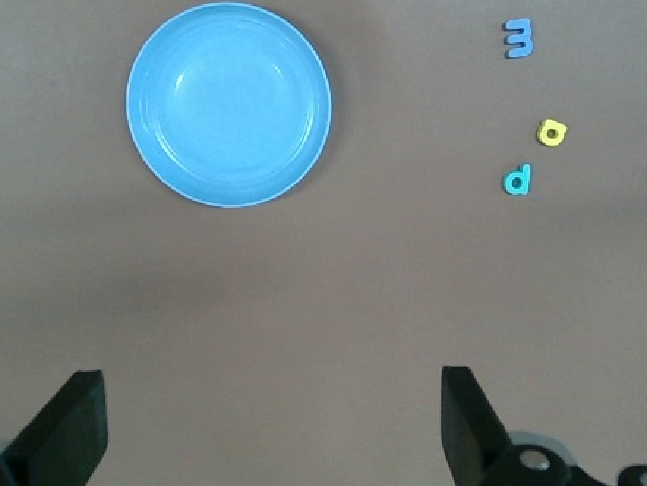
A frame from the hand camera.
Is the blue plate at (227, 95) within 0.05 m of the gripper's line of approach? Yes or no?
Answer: no
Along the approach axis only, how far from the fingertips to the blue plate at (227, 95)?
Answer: 411 mm
